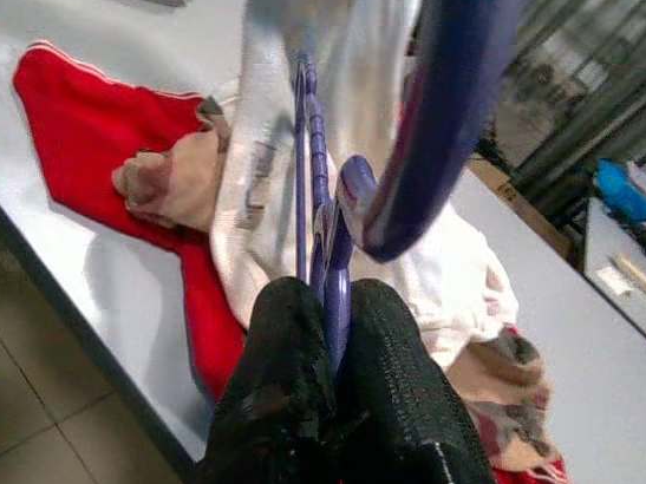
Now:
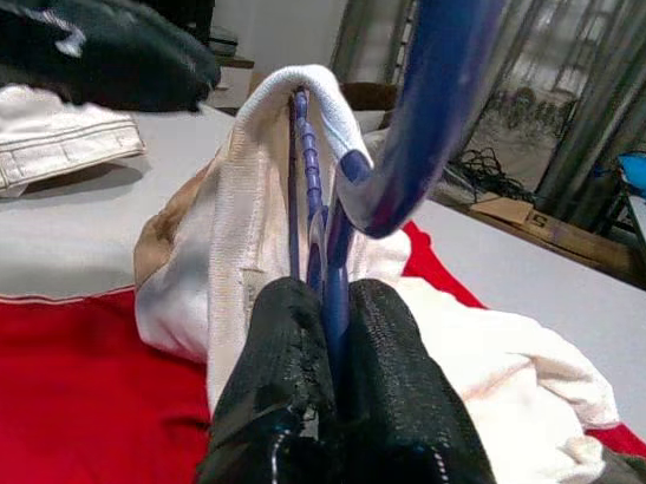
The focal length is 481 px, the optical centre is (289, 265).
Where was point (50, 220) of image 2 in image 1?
[103, 9]
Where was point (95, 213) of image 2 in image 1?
[143, 19]
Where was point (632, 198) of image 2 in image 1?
[593, 200]
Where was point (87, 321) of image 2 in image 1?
[136, 106]
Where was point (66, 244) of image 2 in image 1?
[117, 37]
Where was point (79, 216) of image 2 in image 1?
[129, 17]
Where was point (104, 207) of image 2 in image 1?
[151, 18]
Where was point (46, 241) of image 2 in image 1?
[100, 27]
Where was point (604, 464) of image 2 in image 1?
[498, 334]
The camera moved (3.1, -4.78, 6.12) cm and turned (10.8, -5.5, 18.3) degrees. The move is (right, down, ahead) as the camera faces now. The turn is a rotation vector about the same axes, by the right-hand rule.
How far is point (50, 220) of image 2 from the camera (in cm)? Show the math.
Same point in image 1: (103, 9)
Lens distortion: small
Without the rotation = (103, 9) rotated by (-10.8, 5.5, -18.3) degrees = (114, 177)
Parallax in x = 114 - 50 = 64 px
Pixels from centre = 114 - 289 = -175 px
Depth = (focal length * move right - pixels from centre * move ahead) / parallax = (481 * 3.1 - (-175) * 6.12) / 64 = (1491.1 - (-1071)) / 64 = 2562.1 / 64 = 40.0 cm
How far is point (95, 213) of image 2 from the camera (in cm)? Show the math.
Same point in image 1: (143, 19)
Lens distortion: small
Without the rotation = (143, 19) rotated by (-10.8, 5.5, -18.3) degrees = (150, 173)
Parallax in x = 150 - 95 = 55 px
Pixels from centre = 150 - 289 = -139 px
Depth = (focal length * move right - pixels from centre * move ahead) / parallax = (481 * 3.1 - (-139) * 6.12) / 55 = (1491.1 - (-850.68)) / 55 = 2341.78 / 55 = 42.6 cm
